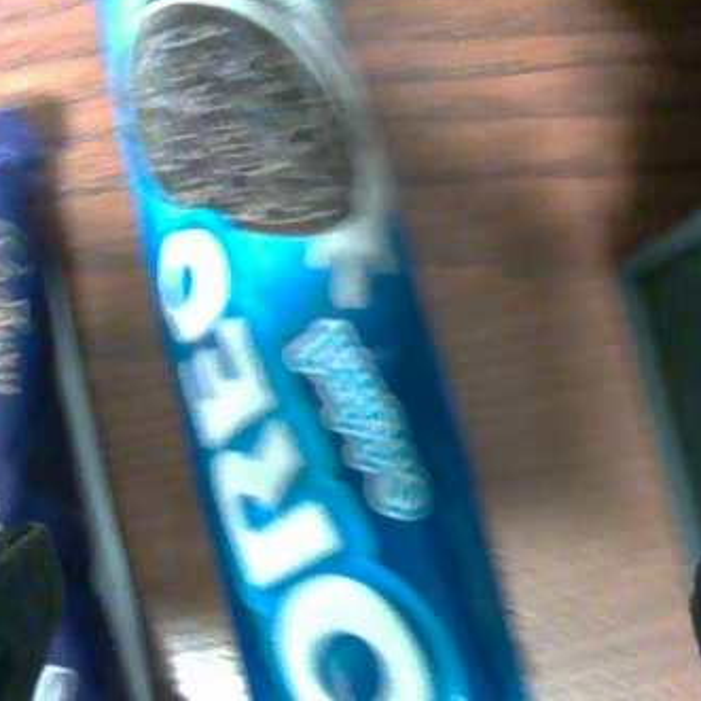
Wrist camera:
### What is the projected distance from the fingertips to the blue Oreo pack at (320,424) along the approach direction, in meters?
0.016

